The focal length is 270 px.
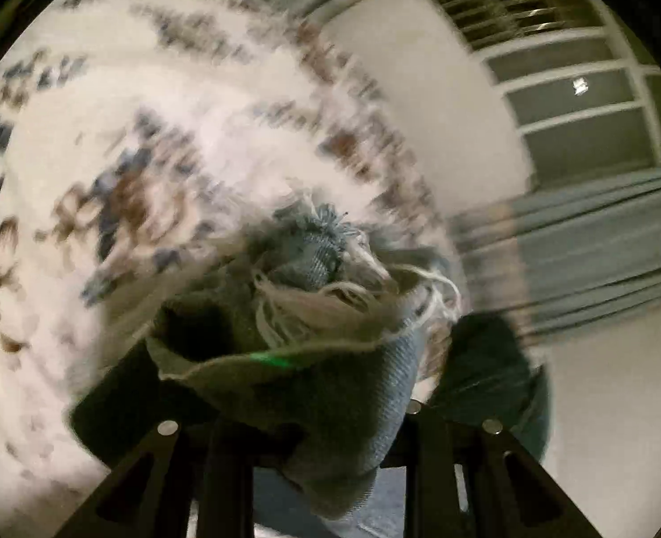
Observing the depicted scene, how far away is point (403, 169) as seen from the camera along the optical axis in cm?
96.1

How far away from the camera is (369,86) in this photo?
3.231ft

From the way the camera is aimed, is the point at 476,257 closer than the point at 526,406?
No

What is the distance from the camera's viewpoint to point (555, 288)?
112.3cm

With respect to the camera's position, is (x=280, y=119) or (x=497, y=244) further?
(x=497, y=244)

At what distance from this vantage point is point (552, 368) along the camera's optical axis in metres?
1.06

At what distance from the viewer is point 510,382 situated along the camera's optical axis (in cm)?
64.2

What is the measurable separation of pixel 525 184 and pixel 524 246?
31.8 cm

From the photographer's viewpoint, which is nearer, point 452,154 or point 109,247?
point 109,247

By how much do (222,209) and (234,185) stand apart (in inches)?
1.93

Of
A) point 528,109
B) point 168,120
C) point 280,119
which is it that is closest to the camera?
point 168,120

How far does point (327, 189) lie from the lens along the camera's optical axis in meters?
0.56

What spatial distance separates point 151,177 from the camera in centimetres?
27.4

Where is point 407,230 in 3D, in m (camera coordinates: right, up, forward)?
(0.241, 0.121, 0.833)

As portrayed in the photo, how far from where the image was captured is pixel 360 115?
809 mm

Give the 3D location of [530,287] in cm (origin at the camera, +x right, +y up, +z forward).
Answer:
(110.4, -8.5, 121.1)

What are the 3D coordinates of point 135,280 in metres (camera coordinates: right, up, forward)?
(-0.210, -0.009, 0.241)

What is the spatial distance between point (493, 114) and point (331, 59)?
2.544 feet

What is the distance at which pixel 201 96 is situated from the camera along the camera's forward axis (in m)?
0.35

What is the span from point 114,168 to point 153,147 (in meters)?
0.07

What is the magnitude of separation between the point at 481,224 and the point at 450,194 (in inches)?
8.61

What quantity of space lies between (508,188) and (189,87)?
4.414 ft

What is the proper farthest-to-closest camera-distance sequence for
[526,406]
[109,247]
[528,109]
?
[528,109], [526,406], [109,247]
